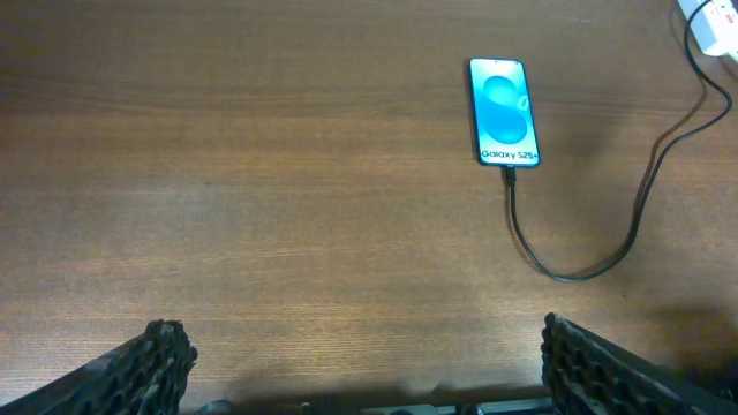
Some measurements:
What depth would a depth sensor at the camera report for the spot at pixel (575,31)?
54.4 cm.
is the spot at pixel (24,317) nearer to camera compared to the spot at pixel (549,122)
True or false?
True.
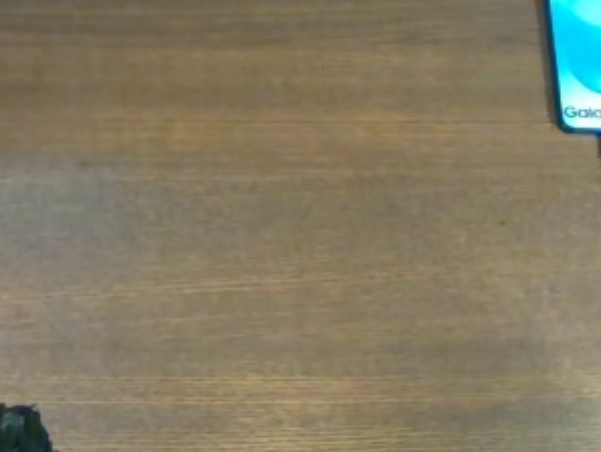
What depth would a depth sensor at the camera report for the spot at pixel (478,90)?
44.1 cm.
